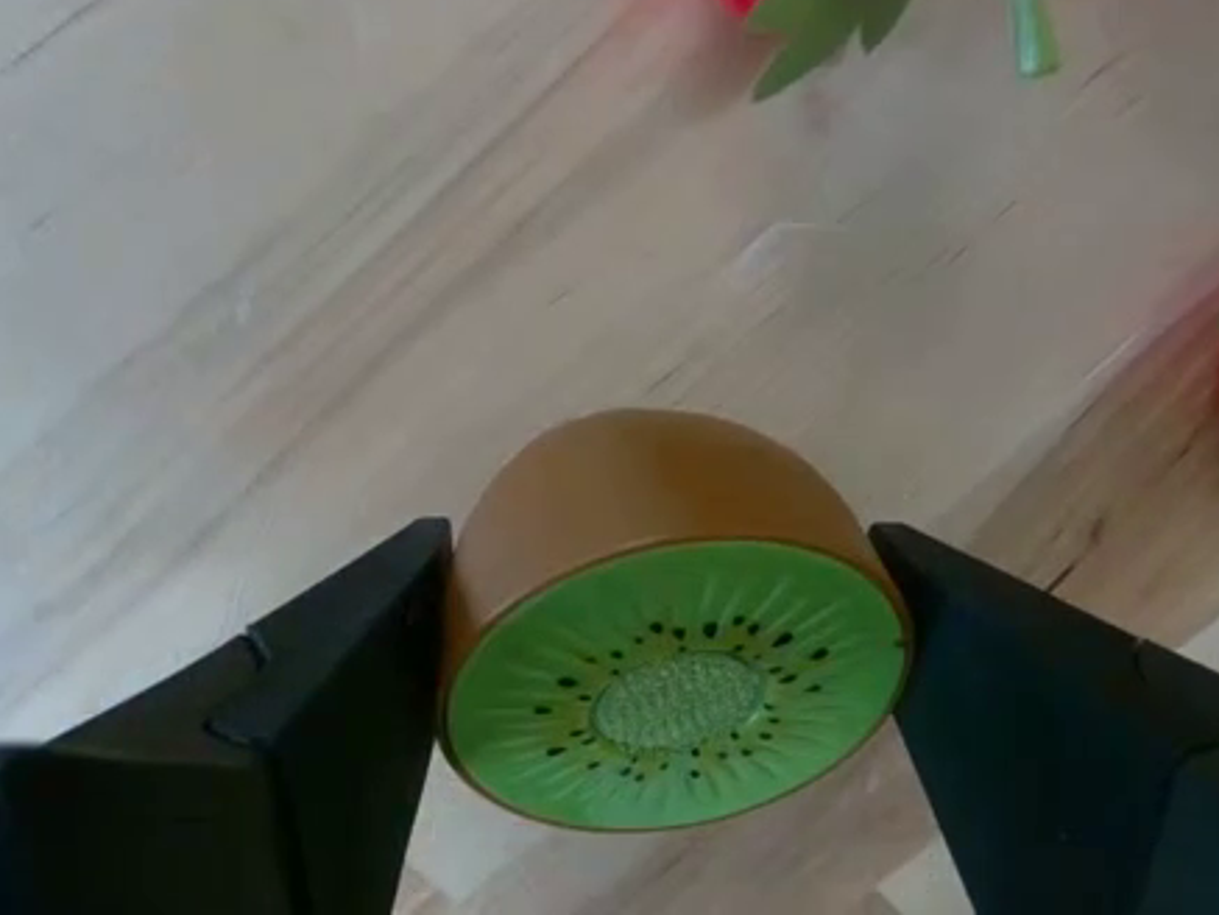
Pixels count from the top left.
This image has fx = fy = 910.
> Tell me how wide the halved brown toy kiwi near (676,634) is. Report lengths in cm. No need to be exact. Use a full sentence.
The halved brown toy kiwi near (676,634) is roughly 4 centimeters across.
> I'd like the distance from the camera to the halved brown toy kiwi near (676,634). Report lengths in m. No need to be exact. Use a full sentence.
The depth of the halved brown toy kiwi near (676,634) is 0.09 meters.
